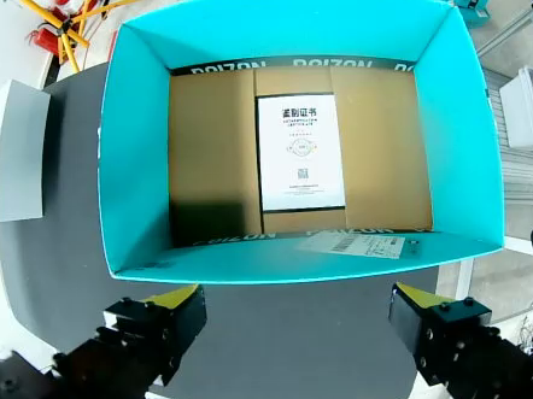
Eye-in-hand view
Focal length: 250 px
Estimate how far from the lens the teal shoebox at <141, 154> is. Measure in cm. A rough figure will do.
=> 27 centimetres.
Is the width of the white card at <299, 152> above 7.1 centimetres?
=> Yes.
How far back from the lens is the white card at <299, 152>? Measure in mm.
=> 348 millimetres.
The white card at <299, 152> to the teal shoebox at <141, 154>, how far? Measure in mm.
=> 212 millimetres.
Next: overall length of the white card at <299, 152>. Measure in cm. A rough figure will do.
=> 17 centimetres.
